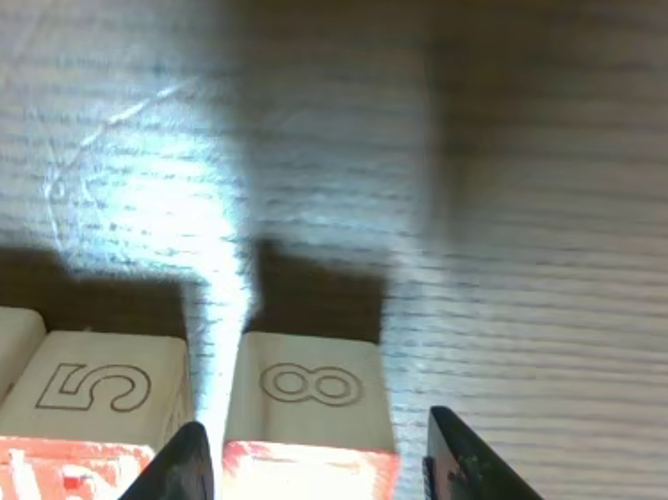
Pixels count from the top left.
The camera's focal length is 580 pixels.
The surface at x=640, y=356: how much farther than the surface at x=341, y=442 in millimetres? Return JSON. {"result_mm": 31}
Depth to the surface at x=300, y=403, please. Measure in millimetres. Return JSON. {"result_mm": 104}
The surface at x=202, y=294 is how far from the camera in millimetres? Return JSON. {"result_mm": 117}
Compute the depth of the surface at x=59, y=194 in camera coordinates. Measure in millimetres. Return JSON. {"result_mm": 106}
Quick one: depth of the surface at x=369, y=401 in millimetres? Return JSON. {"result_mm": 107}
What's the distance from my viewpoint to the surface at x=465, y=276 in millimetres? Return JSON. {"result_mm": 117}
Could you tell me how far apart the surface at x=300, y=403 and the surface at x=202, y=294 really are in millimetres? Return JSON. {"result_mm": 31}
